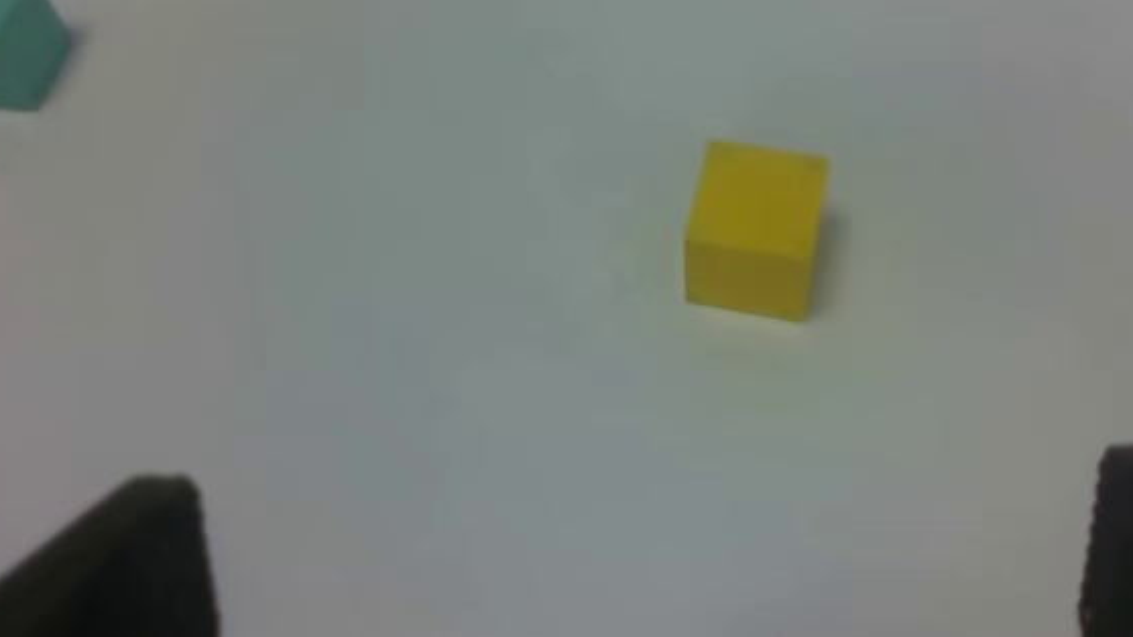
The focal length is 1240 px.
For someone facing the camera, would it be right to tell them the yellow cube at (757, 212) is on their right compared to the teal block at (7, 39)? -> no
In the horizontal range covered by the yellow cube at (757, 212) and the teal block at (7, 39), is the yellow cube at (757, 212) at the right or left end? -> right
